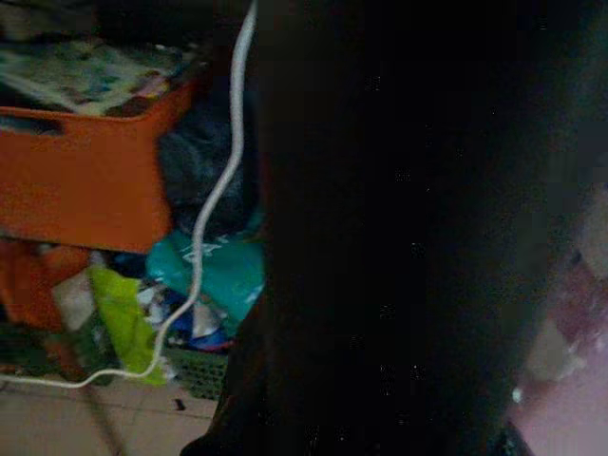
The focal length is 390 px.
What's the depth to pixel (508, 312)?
~6cm
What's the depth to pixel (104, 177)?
~46cm
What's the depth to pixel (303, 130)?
~5cm
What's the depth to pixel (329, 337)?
~6cm
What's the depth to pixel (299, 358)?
~7cm
